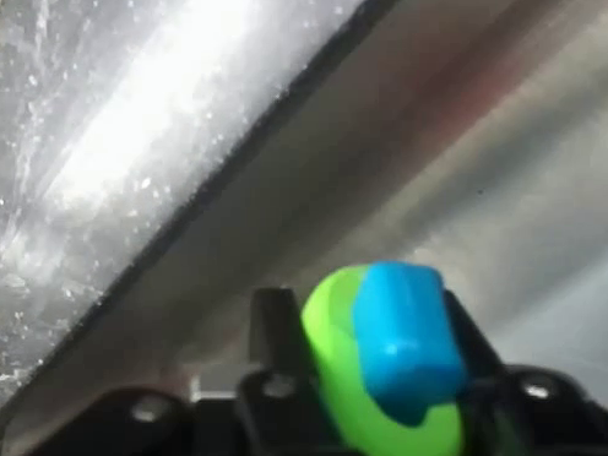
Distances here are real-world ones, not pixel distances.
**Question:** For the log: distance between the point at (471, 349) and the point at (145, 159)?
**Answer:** 4.3 inches

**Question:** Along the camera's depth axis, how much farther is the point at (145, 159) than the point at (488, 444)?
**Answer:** 3.6 inches

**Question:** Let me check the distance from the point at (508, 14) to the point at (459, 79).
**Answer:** 1.0 inches

